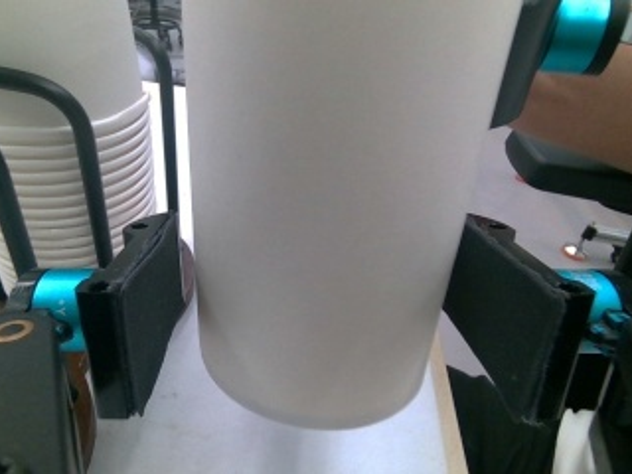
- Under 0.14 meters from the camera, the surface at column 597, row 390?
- Yes.
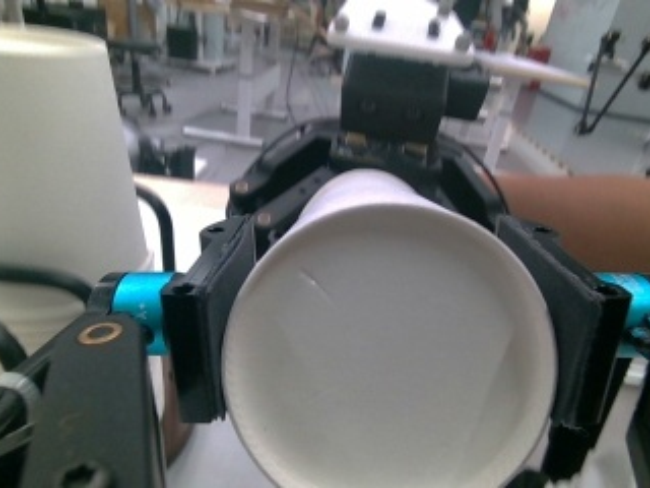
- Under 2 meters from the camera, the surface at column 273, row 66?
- No.
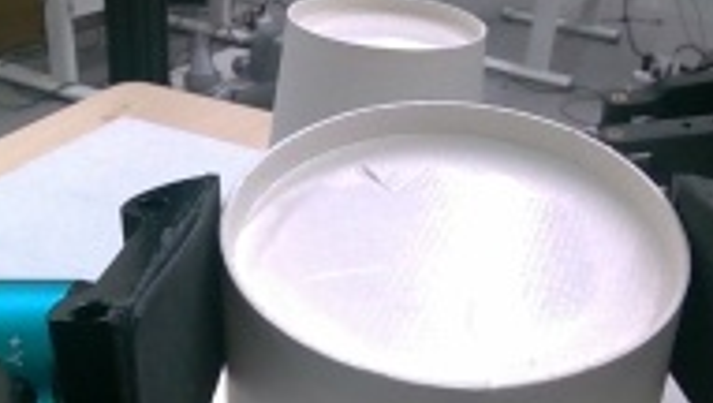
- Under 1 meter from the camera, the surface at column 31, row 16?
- No.
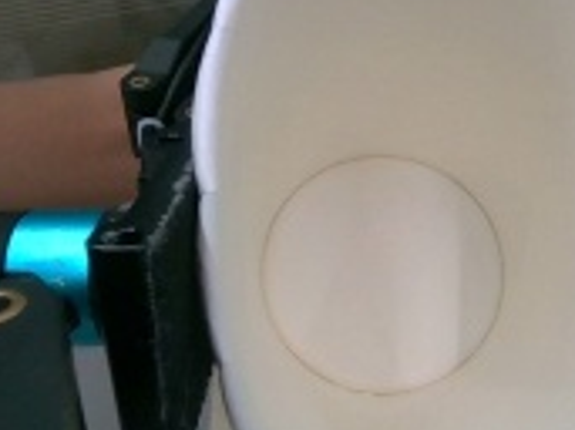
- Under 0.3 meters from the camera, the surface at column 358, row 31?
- Yes.
